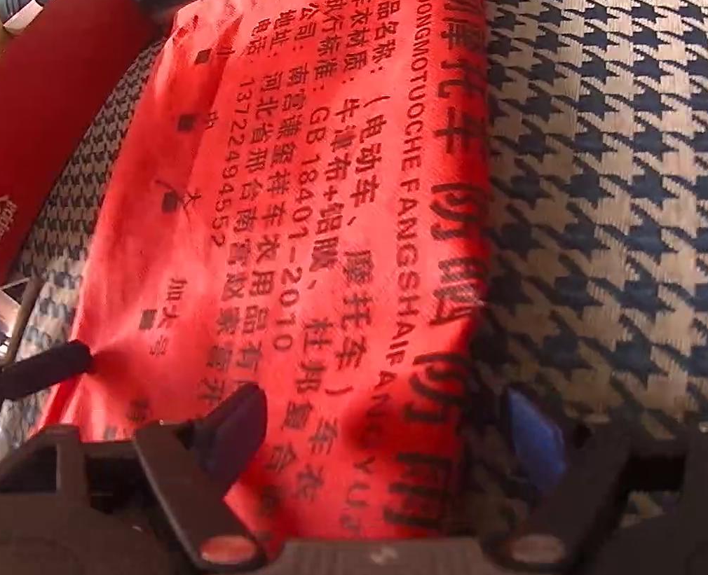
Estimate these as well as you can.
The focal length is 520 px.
How far into the scene is the point at (x=5, y=249), counting from the camera? Report lengths in inches.

14.7

How far does the camera sit from the point at (x=373, y=469)? Report lengths in inches.

6.0

Who's farther from the camera here, the point at (x=50, y=205) or the point at (x=181, y=345)?

point at (x=50, y=205)

depth from camera for the point at (x=656, y=99)
Report lengths in inches.

7.2

